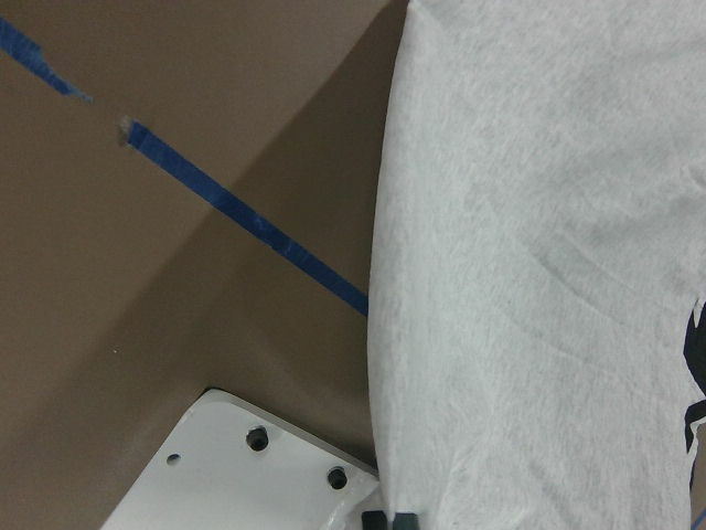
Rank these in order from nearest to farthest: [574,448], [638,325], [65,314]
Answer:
[65,314]
[574,448]
[638,325]

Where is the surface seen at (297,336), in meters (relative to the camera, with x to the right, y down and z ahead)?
(-0.031, 0.038, 0.284)

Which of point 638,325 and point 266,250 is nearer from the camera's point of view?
point 266,250

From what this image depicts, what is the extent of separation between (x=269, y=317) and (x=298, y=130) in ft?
0.323

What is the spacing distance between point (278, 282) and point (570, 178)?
17.7 cm

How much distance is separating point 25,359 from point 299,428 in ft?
0.457

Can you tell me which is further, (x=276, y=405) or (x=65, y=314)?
(x=276, y=405)

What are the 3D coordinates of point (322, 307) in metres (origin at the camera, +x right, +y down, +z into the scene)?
(-0.017, 0.022, 0.284)

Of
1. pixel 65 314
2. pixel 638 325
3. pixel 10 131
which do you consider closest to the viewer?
pixel 10 131

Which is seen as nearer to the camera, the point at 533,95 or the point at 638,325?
the point at 533,95

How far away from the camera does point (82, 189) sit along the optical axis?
22.8 cm

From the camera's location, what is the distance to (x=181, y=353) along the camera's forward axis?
0.865 ft

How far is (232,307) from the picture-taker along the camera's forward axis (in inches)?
10.51

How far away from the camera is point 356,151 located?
10.56 inches

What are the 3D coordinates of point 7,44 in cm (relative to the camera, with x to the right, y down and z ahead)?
(-13.9, -8.9, 20.4)

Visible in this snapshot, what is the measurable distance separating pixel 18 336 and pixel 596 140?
1.044 ft

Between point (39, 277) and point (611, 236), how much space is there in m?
0.313

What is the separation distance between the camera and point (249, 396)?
28.2cm

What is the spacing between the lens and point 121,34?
218 millimetres

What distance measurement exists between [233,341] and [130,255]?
6.8cm

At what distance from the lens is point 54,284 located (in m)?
0.234

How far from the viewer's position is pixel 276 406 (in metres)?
0.290

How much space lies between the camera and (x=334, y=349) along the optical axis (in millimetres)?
294
